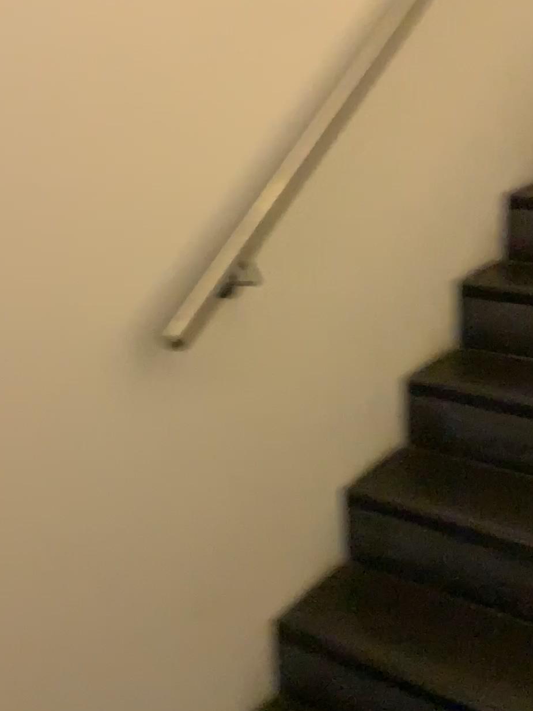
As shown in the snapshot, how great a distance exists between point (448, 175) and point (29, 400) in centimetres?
129

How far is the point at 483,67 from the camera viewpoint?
226cm

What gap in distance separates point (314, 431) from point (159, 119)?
0.76 m

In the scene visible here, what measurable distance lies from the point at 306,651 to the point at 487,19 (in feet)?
5.02

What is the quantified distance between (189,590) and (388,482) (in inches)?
22.6

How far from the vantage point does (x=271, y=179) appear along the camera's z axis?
1.52 metres

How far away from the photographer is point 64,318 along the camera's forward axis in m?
1.28

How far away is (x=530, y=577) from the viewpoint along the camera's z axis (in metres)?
1.76

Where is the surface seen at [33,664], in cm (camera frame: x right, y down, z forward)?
(-33, 44, 134)

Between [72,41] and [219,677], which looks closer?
[72,41]

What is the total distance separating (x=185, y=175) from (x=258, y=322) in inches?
13.2

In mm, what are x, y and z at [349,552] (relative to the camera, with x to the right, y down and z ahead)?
(178, 421, 1997)

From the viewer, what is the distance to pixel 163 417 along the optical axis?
4.88 feet

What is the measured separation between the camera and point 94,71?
125 centimetres

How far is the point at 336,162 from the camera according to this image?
178 centimetres

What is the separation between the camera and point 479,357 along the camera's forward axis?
7.28 ft

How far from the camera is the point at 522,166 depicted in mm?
2519

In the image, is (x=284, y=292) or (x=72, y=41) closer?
(x=72, y=41)

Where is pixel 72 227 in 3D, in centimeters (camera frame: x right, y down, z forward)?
(-27, -18, 126)

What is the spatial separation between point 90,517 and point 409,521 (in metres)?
0.76
